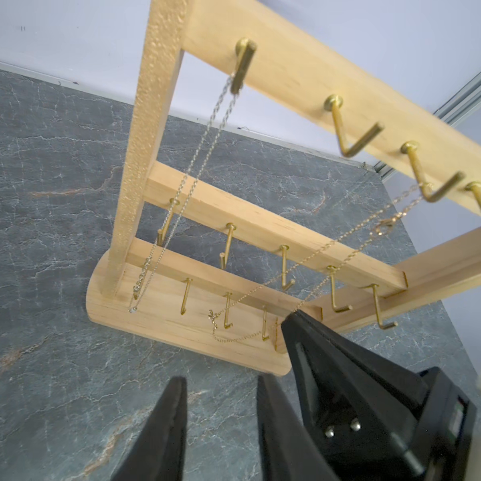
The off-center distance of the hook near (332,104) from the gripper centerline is 4.6cm right.
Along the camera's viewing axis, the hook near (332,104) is 10.8cm out.
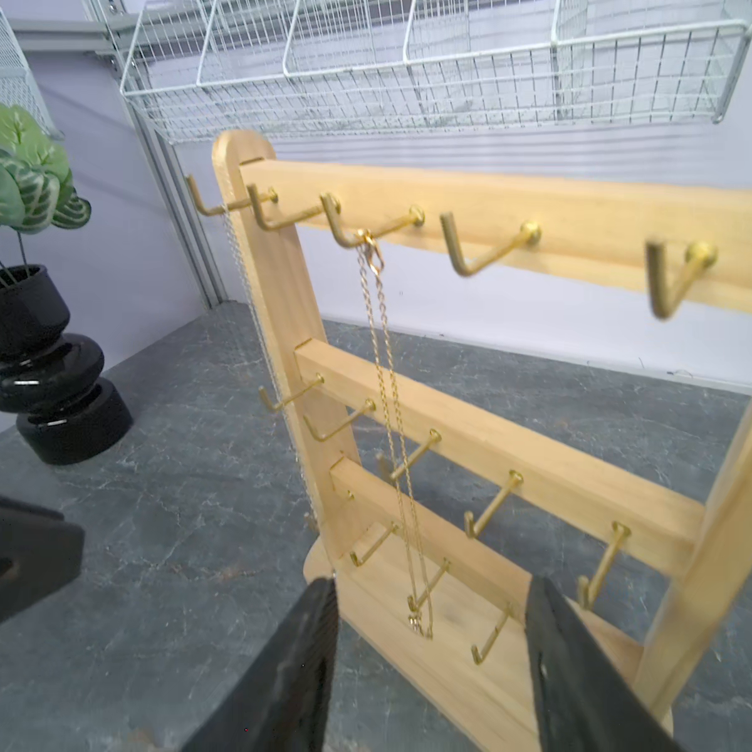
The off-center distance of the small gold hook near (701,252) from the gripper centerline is 5.7cm right.
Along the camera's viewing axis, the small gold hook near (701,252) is 8.9cm out.
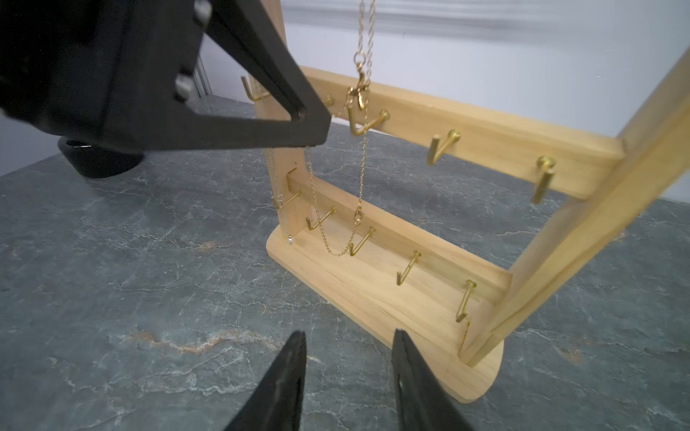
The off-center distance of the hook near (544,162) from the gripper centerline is 8.2cm right.
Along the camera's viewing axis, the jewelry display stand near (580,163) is 9.6cm out.
